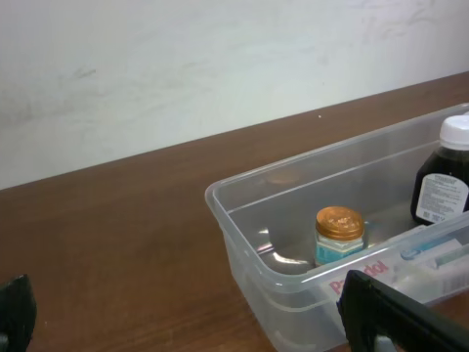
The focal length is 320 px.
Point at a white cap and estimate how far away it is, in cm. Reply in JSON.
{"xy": [464, 127], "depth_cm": 26.6}
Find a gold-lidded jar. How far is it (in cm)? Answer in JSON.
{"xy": [340, 226], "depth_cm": 28.0}
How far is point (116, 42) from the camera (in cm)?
53.4
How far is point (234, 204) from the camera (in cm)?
29.9
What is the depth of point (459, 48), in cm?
67.7
